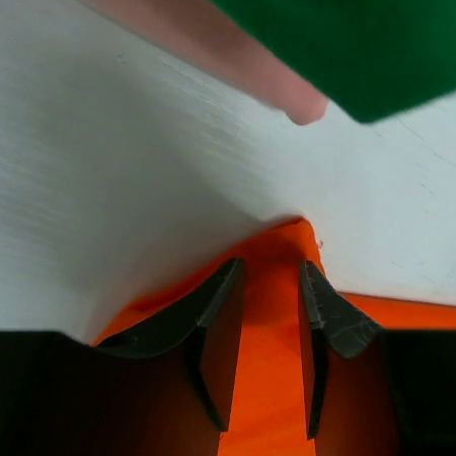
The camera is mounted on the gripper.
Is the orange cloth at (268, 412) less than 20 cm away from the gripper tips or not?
yes
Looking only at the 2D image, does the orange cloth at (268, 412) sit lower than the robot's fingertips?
yes
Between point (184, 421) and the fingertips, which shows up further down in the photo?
point (184, 421)
